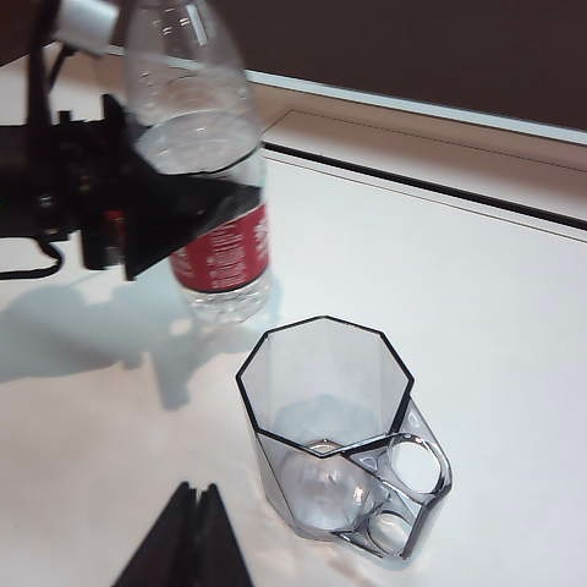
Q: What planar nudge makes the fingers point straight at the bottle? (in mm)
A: left: 25, up: 20
